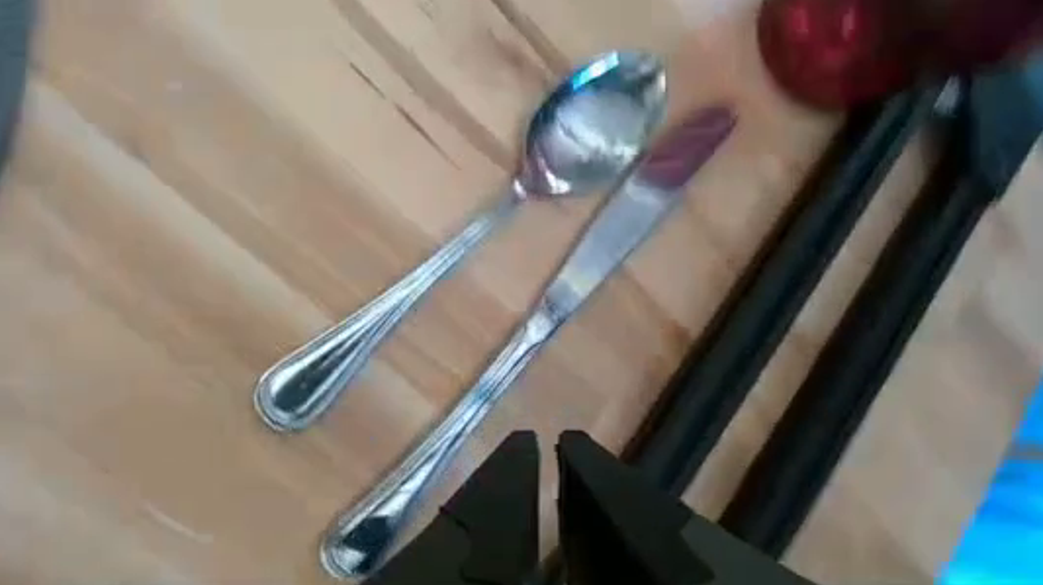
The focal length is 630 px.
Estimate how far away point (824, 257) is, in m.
0.258
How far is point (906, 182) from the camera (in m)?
0.297
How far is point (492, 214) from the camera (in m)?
0.230
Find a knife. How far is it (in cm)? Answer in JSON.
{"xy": [359, 542], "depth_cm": 20.9}
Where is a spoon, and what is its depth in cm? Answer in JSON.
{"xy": [597, 118], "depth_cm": 24.6}
